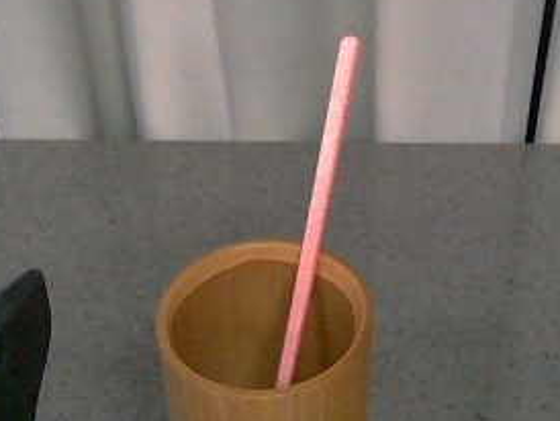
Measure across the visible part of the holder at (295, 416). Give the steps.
Physical span ≈ 7.3 cm
Edges: (170, 416), (366, 416)
Apparent span = 366 − 170 = 196 px
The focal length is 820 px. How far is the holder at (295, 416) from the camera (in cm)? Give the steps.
Distance = focal length × physical span / apparent span = 820 × 7.3 / 196 = 30.5 cm
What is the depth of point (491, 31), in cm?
59.7
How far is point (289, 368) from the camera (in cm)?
33.0
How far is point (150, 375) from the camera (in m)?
0.445
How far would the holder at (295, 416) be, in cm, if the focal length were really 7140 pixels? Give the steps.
Distance = focal length × physical span / apparent span = 7140 × 7.3 / 196 = 265.9 cm
